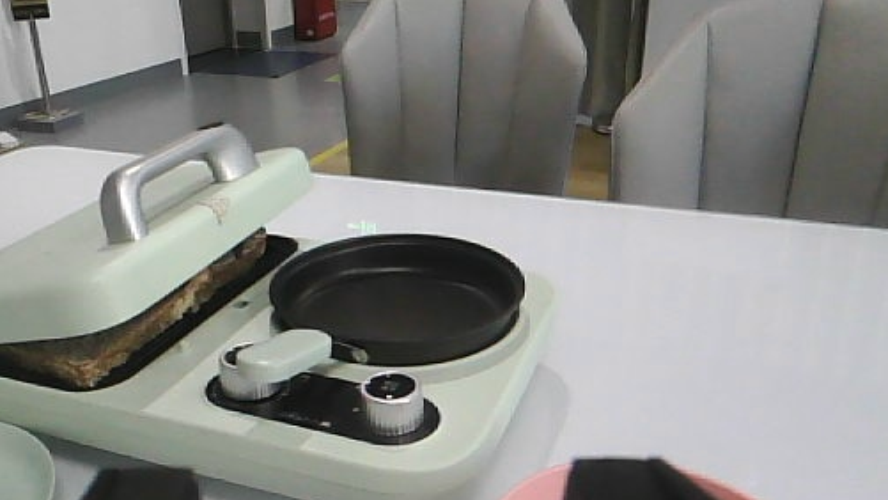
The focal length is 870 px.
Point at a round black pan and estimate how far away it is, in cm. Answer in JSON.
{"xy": [408, 298], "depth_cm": 58.5}
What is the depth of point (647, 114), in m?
1.246
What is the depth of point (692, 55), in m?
1.254
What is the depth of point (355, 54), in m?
1.753
